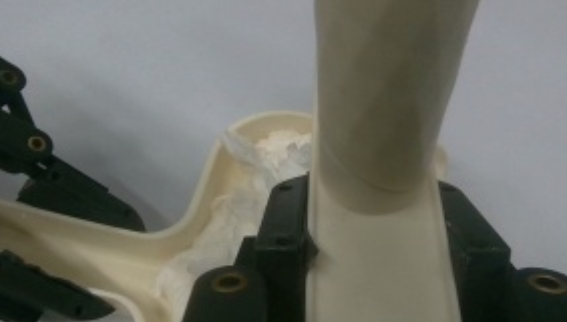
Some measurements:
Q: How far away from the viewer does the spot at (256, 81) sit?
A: 253 mm
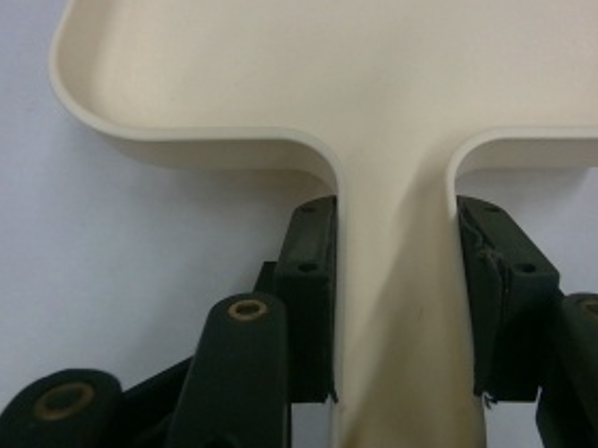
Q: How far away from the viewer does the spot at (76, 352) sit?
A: 155 mm
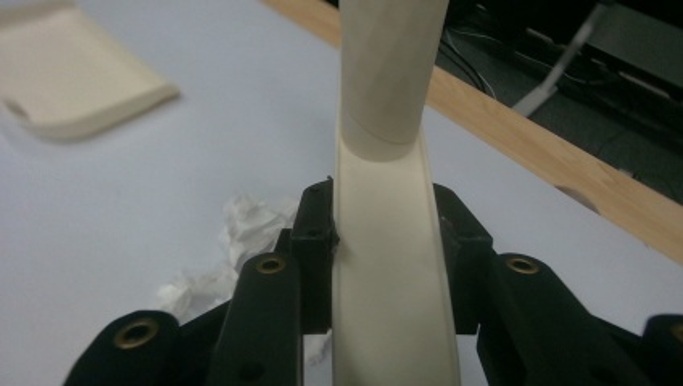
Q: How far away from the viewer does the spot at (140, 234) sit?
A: 208 mm
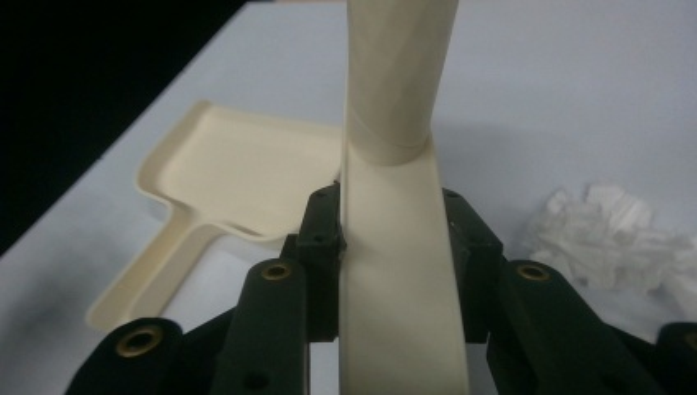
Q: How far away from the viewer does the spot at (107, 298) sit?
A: 210 mm
